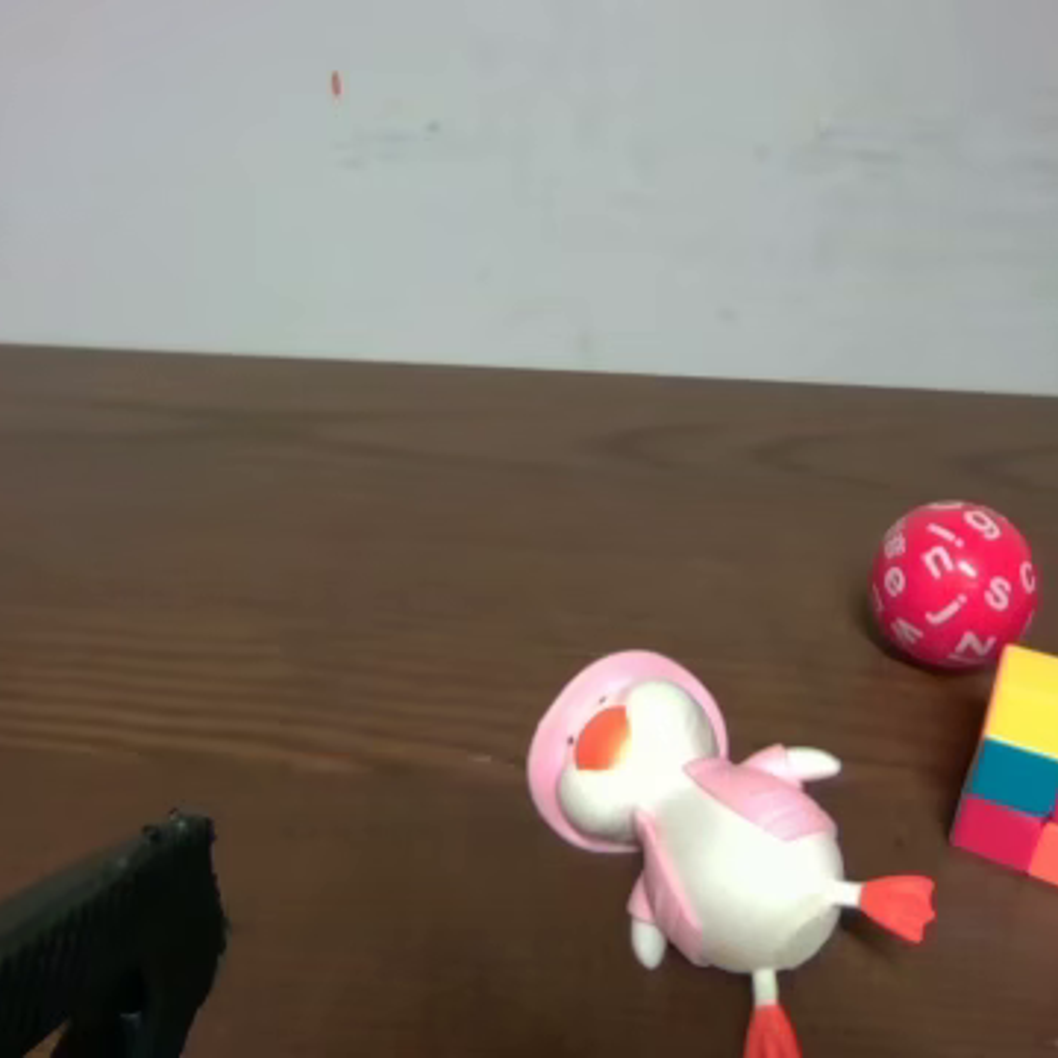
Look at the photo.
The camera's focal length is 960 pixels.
Input: Determine whether the red toy at x=953, y=574 is wider than 100 mm.
Output: Nope
Input: Identify whichever of the red toy at x=953, y=574 and the colour cube at x=1056, y=806 lies farther from the camera.
Output: The red toy
Input: Say how far the colour cube at x=1056, y=806 is from the red toy at x=953, y=574. A rough figure will do.
Output: 94 mm
